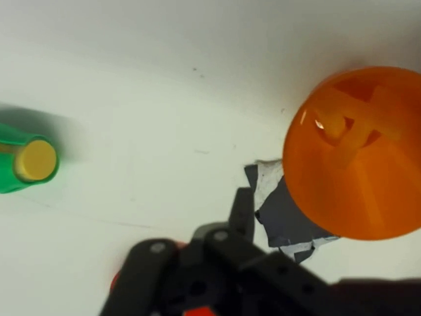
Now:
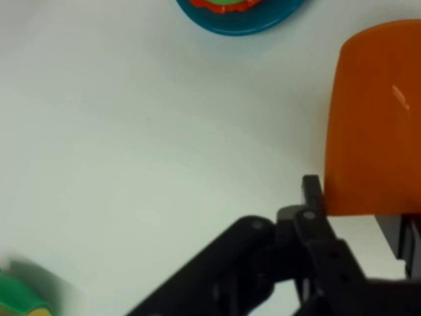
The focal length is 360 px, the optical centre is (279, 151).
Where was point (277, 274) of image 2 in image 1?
on the gripper
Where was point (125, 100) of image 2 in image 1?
out of view
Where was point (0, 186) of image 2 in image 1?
out of view
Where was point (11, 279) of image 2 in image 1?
out of view
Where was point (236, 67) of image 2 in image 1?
out of view
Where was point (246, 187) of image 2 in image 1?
out of view
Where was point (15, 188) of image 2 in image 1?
out of view
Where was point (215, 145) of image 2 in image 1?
out of view
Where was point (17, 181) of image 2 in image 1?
out of view
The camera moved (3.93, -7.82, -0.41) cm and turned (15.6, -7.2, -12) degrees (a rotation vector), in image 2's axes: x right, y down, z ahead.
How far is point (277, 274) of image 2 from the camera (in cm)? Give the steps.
Same point in image 1: it moves with the camera, so can't triangulate
Estimated depth ≈ 12.1 cm
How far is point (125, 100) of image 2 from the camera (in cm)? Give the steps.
Same point in image 1: out of view, so can't triangulate
Estimated depth ≈ 24.2 cm
